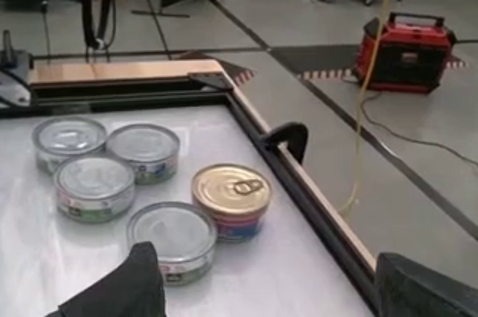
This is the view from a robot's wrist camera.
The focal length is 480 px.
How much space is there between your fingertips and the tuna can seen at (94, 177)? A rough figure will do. approx 0.44 m
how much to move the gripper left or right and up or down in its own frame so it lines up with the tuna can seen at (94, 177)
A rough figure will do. left 0.16 m, down 0.12 m
